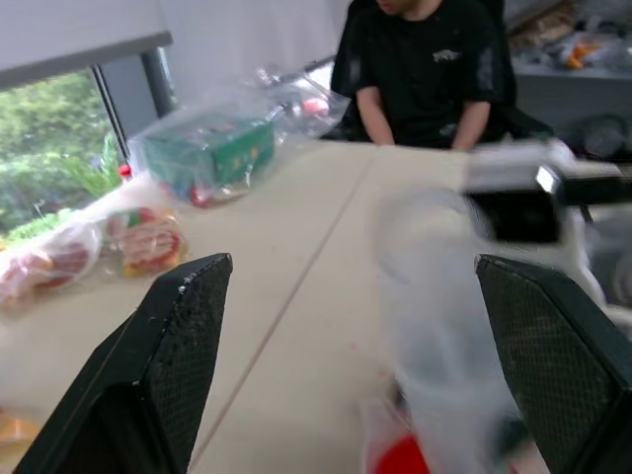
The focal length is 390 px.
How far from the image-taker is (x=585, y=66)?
1.206m

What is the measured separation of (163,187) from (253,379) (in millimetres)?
409

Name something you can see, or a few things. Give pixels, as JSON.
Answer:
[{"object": "black shirt", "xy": [426, 68]}]

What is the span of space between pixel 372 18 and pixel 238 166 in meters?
0.732

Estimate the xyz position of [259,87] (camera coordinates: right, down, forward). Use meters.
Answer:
(-0.100, -0.274, 0.699)

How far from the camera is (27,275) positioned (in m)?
0.435

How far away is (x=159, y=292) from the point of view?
72 millimetres

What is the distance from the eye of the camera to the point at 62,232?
50.4 centimetres

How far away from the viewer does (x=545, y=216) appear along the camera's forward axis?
7.06 inches

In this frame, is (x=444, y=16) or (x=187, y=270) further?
(x=444, y=16)

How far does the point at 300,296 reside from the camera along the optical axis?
16.70 inches

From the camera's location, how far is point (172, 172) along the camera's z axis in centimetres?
60.0

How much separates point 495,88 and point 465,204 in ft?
3.291

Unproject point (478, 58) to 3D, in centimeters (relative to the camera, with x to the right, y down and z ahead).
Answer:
(42.8, -47.2, 100.6)

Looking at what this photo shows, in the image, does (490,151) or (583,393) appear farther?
(490,151)

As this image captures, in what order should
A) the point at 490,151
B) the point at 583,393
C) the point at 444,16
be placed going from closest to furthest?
the point at 583,393 < the point at 490,151 < the point at 444,16

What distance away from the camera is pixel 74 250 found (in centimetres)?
47.5

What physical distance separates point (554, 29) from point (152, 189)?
1347 millimetres
